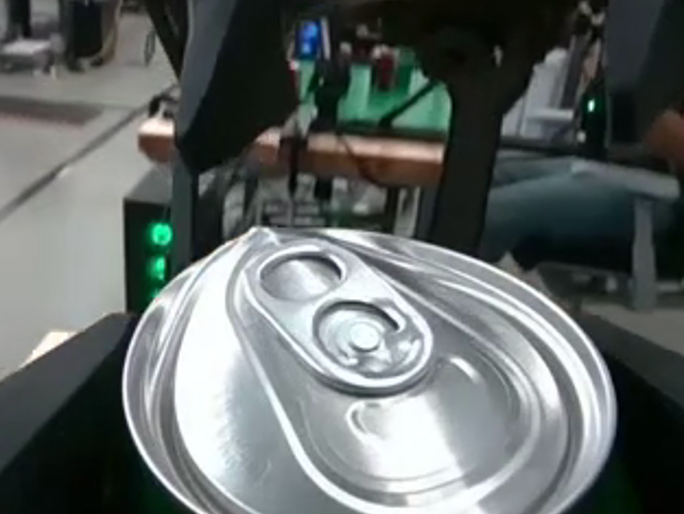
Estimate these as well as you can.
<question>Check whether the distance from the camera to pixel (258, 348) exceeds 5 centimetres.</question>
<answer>Yes</answer>
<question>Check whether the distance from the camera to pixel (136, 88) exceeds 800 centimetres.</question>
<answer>No</answer>
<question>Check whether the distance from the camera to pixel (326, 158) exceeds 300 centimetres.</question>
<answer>No</answer>
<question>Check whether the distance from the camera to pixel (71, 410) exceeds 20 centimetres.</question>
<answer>No</answer>
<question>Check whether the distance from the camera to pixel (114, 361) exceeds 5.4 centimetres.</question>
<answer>Yes</answer>
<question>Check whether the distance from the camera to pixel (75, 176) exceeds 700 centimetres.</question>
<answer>No</answer>
